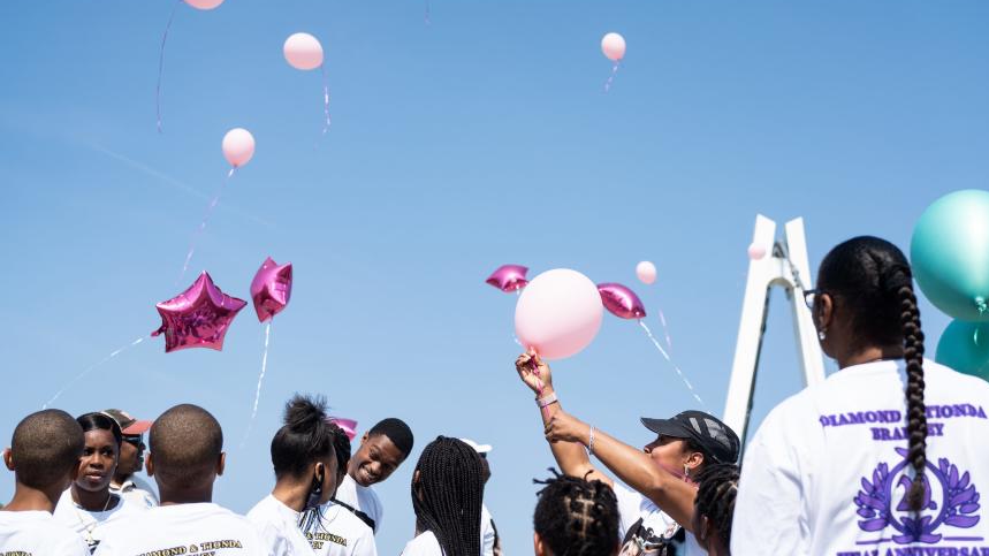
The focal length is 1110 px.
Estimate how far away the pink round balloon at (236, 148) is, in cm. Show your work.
Edge pixels: (238, 127), (238, 168)
Actual size ≈ 32.5 cm
Apparent size = 168 − 127 = 41 px
Depth = focal length × actual size ÷ apparent size = 1110 × 32.5 ÷ 41 = 879.9 cm
